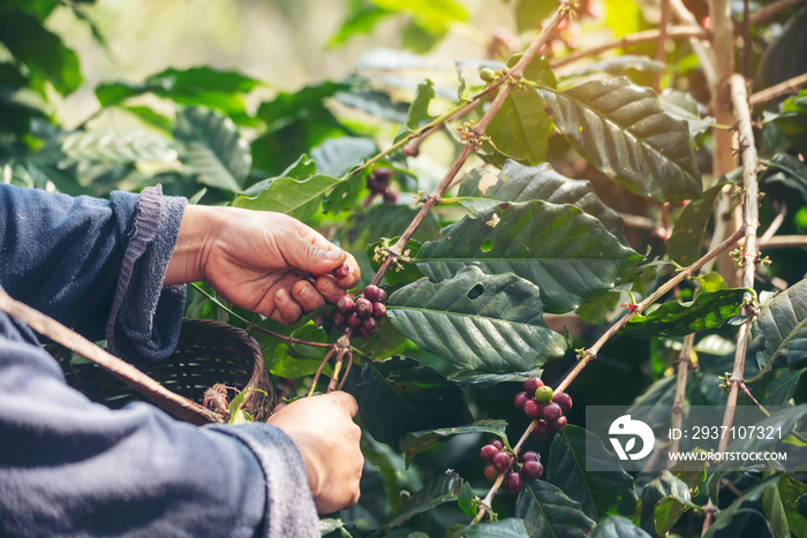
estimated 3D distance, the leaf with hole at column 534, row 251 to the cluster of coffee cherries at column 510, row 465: 19.1 centimetres
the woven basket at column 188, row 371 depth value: 79.5 centimetres
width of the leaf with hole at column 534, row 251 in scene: 9.9 centimetres
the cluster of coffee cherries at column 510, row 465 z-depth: 66.3 centimetres
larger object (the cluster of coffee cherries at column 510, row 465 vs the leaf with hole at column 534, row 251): the leaf with hole
